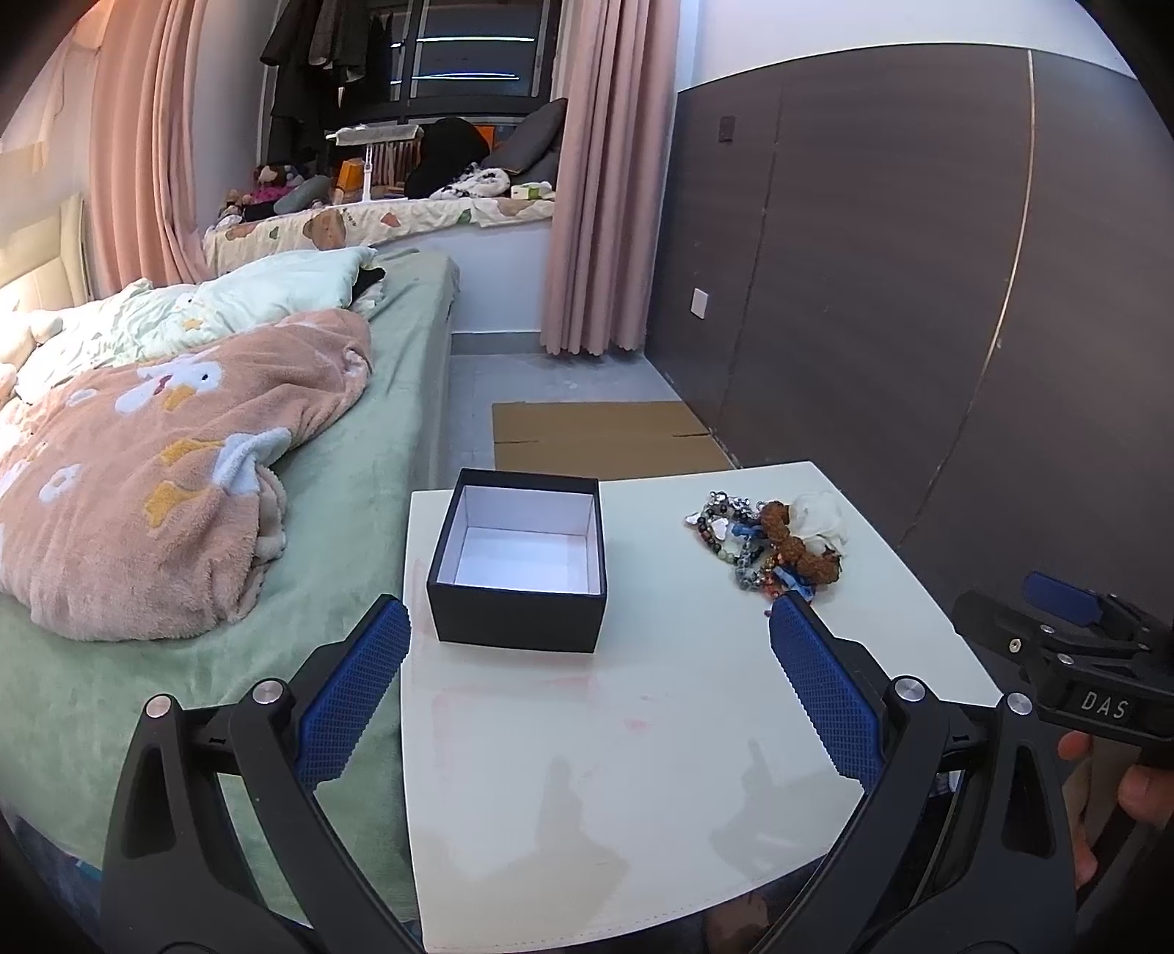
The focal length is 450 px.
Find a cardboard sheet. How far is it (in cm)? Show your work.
Location: (596, 439)
Opposite edges: (495, 441), (713, 440)
Span in the image = √((713 − 495)² + (441 − 440)²) = 218 px
True span ≈ 68.6 cm
Depth = focal length × true span / span in the image = 450 × 68.6 / 218 = 141.6 cm
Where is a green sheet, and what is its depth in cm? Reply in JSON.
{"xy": [356, 468], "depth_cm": 42.2}
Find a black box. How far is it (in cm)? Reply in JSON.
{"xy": [548, 541], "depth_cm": 36.2}
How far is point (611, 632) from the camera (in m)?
0.300
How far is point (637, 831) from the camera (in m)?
0.184
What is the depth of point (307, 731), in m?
0.057
